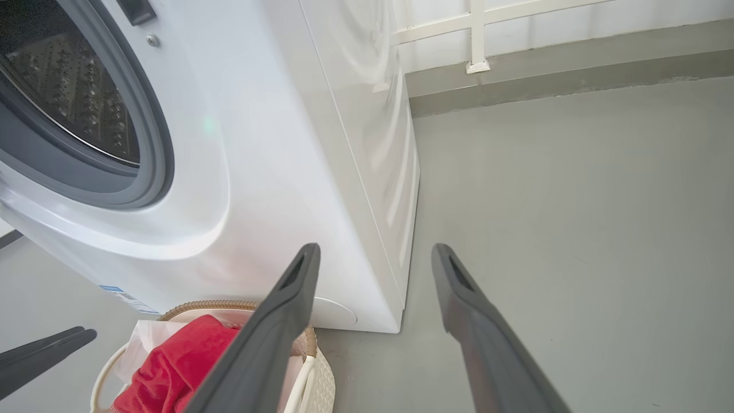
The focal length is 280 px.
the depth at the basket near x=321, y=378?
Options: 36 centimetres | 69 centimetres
36 centimetres
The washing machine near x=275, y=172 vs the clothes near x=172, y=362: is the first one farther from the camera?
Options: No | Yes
No
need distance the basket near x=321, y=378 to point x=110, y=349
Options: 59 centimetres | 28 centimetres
59 centimetres
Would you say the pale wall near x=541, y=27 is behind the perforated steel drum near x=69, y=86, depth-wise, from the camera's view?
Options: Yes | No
Yes
